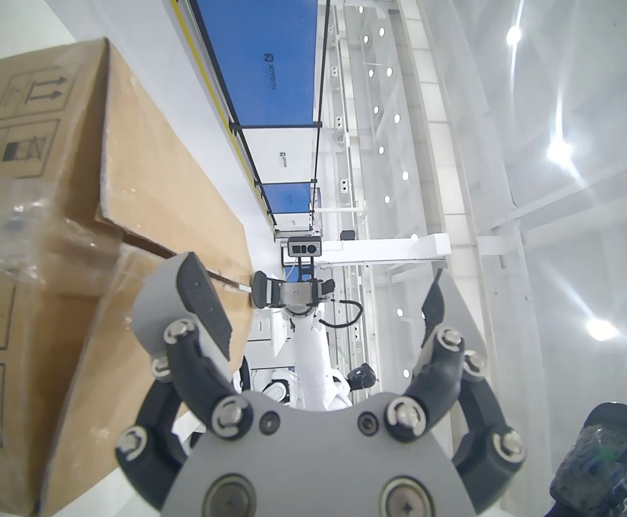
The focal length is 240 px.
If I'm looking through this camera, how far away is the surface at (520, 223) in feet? 16.2
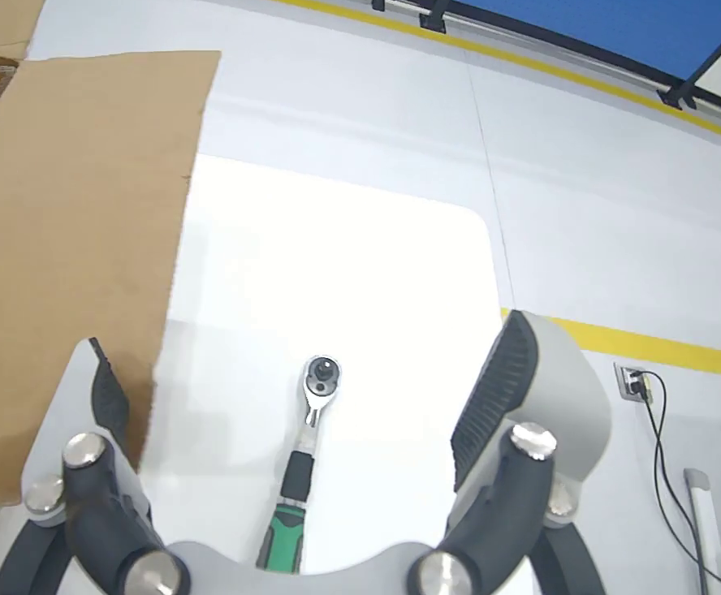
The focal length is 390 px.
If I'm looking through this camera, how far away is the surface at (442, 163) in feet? 5.0
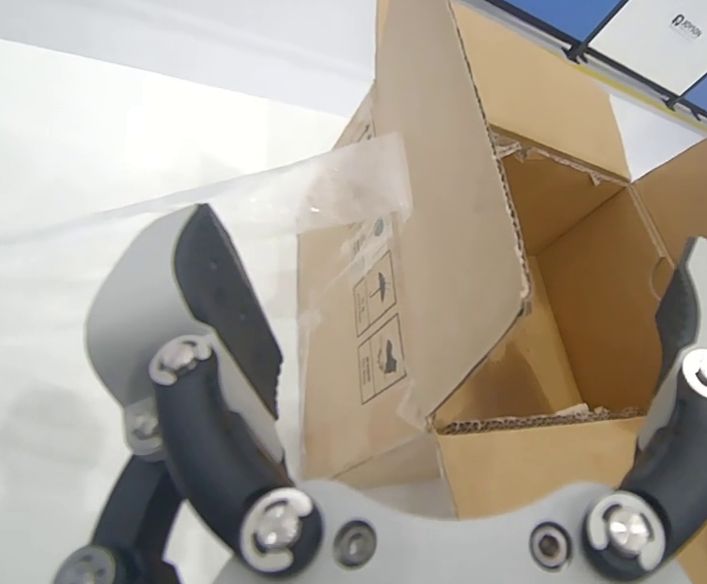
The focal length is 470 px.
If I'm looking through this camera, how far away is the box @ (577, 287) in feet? 1.6
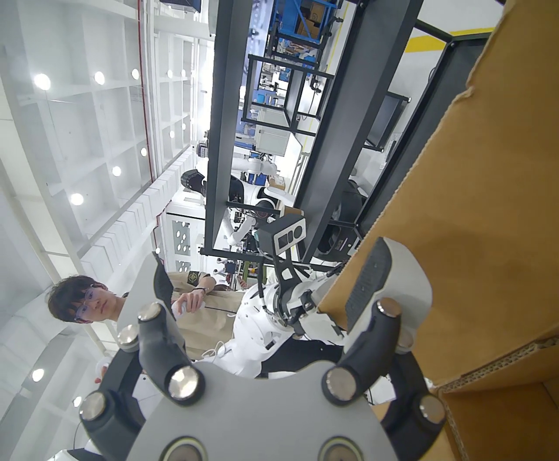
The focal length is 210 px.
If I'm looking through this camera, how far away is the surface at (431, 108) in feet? 2.2
